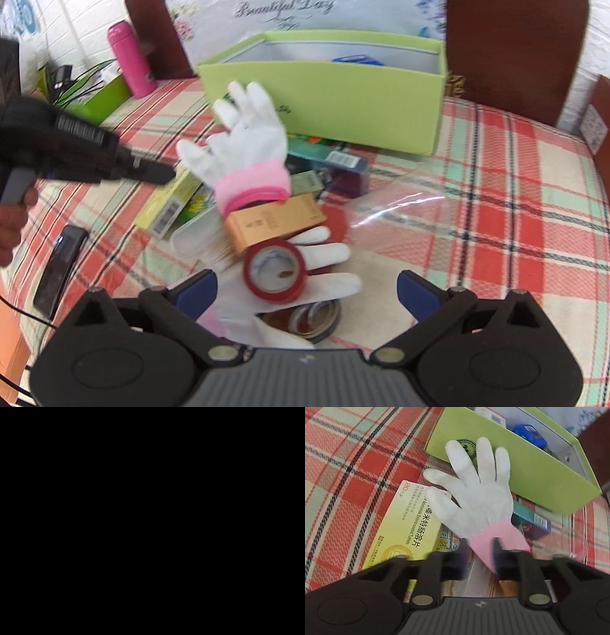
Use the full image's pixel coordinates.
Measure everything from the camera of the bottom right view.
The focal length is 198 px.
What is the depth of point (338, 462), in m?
0.206
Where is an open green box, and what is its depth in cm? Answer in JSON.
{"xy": [541, 476], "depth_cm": 27.3}
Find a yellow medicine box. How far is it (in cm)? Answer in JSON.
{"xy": [403, 527], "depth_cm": 19.6}
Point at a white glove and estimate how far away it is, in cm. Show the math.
Location: (475, 487)
Endpoints: (464, 450), (473, 536)
Apparent size = √((473 - 464)² + (536 - 450)²) = 86 px
Real size ≈ 10.4 cm
Distance = focal length · real size / apparent size = 198 · 10.4 / 86 = 23.9 cm
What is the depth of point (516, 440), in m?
0.229
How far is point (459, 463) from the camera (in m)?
0.234
